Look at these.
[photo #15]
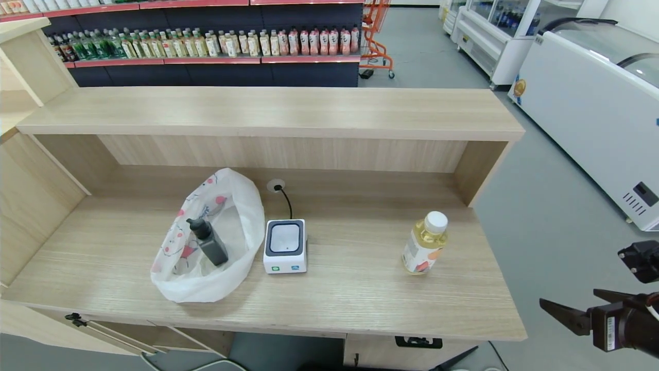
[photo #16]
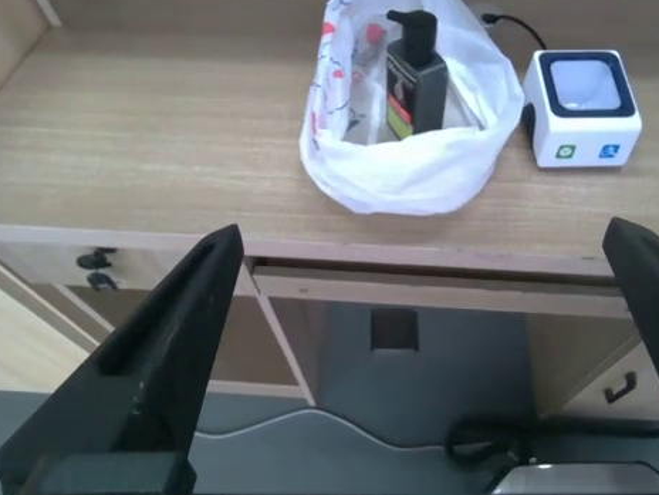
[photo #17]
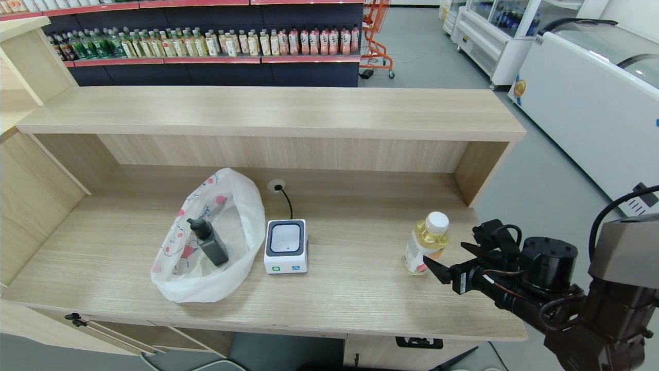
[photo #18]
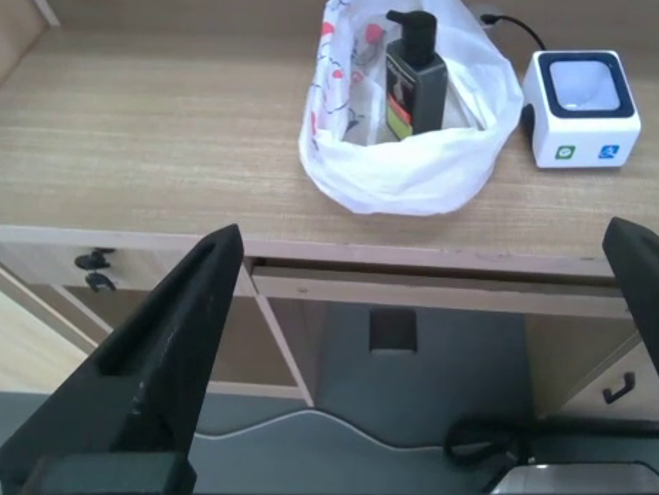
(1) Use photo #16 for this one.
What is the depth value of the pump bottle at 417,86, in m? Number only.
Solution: 0.406
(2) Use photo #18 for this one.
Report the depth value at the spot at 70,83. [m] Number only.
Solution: 0.571
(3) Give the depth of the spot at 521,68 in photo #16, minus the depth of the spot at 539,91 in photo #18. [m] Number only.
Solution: 0.105
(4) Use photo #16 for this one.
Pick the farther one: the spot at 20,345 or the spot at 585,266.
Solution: spot at 20,345
